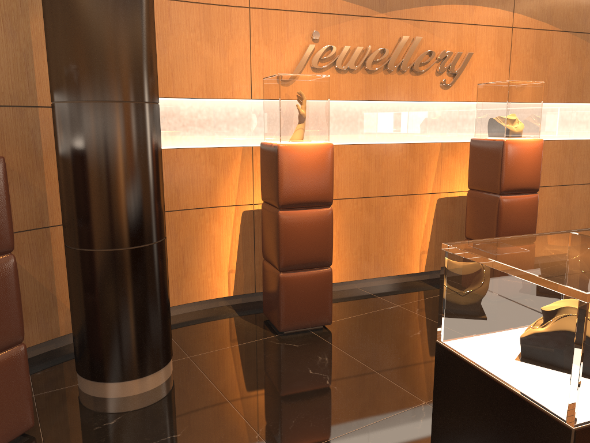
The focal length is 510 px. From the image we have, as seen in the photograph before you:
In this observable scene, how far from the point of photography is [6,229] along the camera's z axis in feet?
8.29

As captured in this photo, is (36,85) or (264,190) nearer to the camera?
(36,85)

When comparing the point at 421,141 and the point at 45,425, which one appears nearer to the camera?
the point at 45,425

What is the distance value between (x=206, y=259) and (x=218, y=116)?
1237 mm

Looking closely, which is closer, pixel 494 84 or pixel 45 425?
pixel 45 425

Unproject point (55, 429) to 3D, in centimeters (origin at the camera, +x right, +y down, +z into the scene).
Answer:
(-132, 114, 281)

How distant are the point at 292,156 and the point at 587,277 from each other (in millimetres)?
2576

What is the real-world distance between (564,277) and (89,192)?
95.8 inches

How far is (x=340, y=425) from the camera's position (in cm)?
283

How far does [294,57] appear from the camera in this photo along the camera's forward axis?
4487 mm

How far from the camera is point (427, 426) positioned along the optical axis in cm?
283

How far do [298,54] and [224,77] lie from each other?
2.28 feet

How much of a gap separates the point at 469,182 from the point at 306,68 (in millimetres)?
1897

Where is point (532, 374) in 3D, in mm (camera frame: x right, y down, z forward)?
(687, 441, 1477)

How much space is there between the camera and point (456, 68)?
5080mm

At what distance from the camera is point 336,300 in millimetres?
4841

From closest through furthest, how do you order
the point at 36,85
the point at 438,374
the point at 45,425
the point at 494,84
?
the point at 438,374, the point at 45,425, the point at 36,85, the point at 494,84

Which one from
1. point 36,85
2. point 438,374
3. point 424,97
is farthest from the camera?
point 424,97

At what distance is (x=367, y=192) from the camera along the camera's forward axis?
16.3ft

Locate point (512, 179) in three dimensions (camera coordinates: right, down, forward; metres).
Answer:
(1.93, -0.38, 4.54)

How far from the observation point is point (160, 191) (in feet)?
10.4

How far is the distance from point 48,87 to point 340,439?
9.68ft

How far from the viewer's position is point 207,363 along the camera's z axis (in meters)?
3.59
